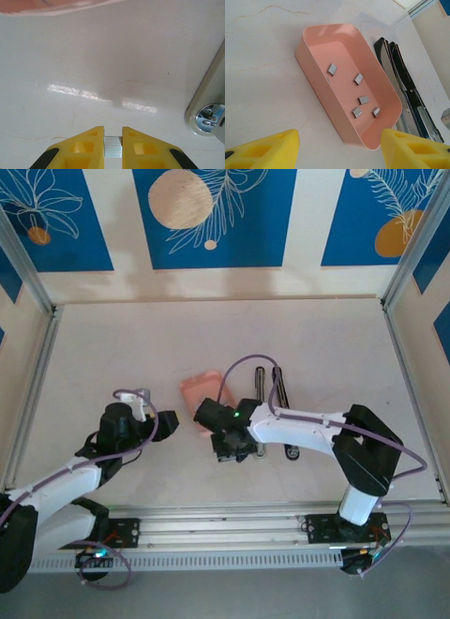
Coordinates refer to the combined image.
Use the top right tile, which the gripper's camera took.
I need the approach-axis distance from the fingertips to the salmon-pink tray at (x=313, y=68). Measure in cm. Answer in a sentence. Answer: The gripper's remaining advance to be level with the salmon-pink tray at (x=313, y=68) is 9.5cm.
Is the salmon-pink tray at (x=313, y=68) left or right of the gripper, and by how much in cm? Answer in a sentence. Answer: The sideways correction needed to align the end effector with the salmon-pink tray at (x=313, y=68) is 3.2cm left.
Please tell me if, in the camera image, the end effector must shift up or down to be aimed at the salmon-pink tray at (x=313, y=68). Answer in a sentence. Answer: Seen from the hand camera, aiming at the salmon-pink tray at (x=313, y=68) calls for a shift up.
